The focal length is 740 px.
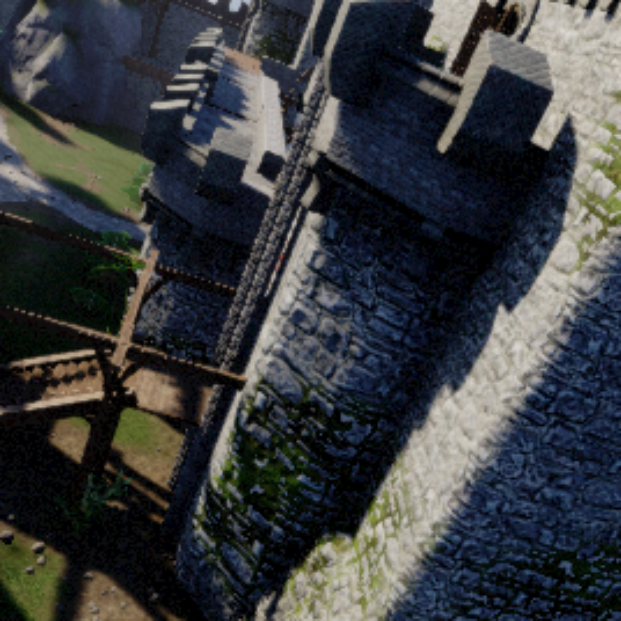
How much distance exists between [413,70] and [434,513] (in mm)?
8883

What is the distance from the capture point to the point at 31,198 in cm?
4620

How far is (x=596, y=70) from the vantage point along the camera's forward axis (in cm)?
1430

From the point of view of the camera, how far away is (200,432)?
2243 centimetres

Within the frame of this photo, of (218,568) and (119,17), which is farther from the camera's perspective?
(119,17)

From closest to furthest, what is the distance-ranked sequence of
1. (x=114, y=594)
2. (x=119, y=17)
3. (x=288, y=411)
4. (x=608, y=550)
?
(x=608, y=550), (x=288, y=411), (x=114, y=594), (x=119, y=17)

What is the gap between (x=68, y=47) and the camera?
63.0m

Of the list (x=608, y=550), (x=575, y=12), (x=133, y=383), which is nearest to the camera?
(x=608, y=550)

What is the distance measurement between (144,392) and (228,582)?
249 inches

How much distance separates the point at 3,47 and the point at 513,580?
217ft

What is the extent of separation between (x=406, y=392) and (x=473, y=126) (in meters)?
6.50

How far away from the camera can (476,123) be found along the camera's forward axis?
14114 mm

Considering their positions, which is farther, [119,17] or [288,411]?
[119,17]

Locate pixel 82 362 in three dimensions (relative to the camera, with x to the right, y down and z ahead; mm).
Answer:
(-7533, 1816, 24358)

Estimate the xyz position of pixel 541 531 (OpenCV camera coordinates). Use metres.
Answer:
(4.49, 4.36, 14.14)

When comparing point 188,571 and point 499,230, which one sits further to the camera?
point 188,571

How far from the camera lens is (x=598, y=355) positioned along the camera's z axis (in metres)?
12.5

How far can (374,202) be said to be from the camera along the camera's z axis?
16.4m

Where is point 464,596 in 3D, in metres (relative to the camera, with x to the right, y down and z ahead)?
(3.17, 5.92, 14.78)

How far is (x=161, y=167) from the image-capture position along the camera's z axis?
2864cm

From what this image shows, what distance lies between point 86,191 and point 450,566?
4277 cm

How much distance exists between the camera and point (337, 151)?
1675 cm

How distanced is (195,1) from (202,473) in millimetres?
59310
